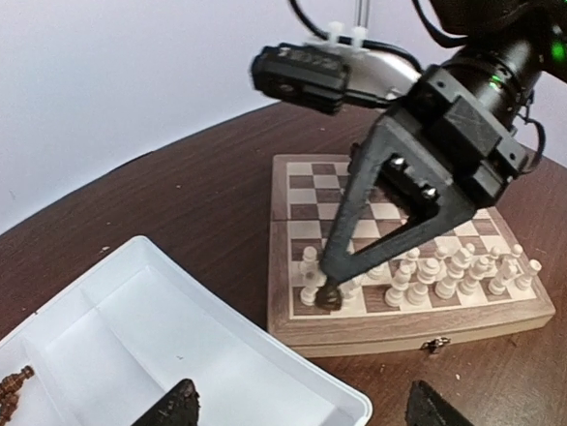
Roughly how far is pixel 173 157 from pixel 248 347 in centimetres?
36.1

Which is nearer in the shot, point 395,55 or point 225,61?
point 395,55

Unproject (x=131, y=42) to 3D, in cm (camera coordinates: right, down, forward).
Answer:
(-24.7, -27.6, 44.0)

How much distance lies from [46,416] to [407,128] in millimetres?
345

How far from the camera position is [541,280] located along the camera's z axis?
0.297 meters

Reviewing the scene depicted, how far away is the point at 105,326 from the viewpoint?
0.883 ft

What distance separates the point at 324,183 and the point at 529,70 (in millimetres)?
276

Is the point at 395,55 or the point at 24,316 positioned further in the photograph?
the point at 24,316

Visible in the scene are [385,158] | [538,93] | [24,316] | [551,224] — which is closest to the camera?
[385,158]

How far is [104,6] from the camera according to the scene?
0.378m

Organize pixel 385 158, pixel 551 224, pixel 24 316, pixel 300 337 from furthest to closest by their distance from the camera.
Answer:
1. pixel 551 224
2. pixel 24 316
3. pixel 300 337
4. pixel 385 158

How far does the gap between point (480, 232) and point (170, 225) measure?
0.368m

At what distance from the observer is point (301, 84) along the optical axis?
163mm

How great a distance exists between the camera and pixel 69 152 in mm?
447

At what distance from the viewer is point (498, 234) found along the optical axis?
32.3cm

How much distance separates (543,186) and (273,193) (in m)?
0.477

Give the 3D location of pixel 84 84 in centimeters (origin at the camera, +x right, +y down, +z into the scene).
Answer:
(-31.0, -20.2, 41.9)

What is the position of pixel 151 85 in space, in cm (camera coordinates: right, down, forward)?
(-22.8, -21.9, 50.3)

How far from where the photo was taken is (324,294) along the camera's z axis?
0.271m

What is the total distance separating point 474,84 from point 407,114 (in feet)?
0.160

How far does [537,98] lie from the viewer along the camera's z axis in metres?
0.549

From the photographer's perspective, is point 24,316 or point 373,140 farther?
point 24,316

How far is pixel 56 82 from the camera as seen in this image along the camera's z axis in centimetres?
38.4
